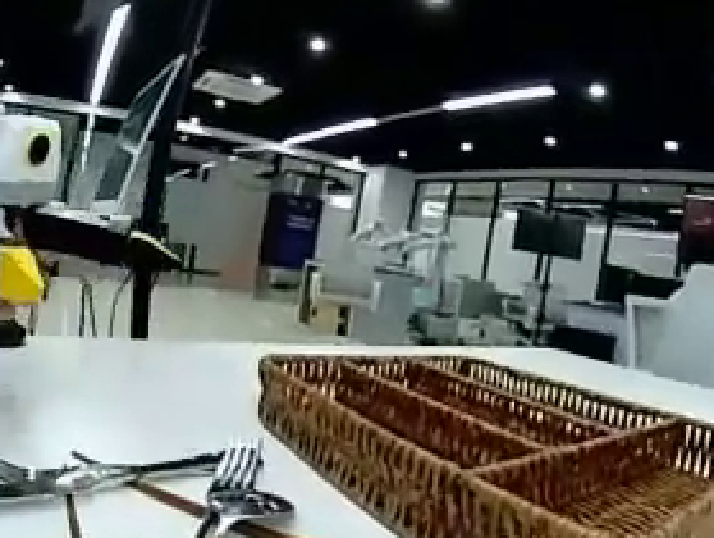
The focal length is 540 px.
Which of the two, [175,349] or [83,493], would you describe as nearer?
[83,493]

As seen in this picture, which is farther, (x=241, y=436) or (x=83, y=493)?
(x=241, y=436)

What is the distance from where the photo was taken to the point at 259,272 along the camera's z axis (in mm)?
5838

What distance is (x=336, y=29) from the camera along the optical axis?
4.457 meters

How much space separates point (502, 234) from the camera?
5.441 meters

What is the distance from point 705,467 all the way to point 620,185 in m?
5.345

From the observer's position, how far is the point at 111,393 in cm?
45.7

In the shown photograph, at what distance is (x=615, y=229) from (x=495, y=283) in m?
1.363

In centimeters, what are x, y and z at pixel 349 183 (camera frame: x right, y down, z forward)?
(-10.6, -93.0, 590.0)

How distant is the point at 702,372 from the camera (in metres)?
0.901

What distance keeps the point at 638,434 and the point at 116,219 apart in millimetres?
682

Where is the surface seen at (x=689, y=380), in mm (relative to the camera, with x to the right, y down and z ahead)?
(653, 218, 912)

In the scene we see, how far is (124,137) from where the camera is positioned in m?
0.899

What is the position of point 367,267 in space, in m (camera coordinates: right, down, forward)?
(0.091, -0.013, 4.850)

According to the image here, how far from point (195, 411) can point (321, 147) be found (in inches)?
223.71

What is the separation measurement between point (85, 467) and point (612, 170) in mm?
5622

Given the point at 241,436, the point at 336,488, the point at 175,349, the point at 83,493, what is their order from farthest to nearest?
the point at 175,349 → the point at 241,436 → the point at 336,488 → the point at 83,493

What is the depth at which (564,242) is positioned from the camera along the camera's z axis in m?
4.144

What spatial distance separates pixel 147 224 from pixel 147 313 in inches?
6.07

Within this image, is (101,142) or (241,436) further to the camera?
(101,142)

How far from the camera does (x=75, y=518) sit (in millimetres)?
239

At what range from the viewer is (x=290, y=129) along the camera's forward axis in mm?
5970

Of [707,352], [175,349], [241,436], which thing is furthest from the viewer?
[707,352]
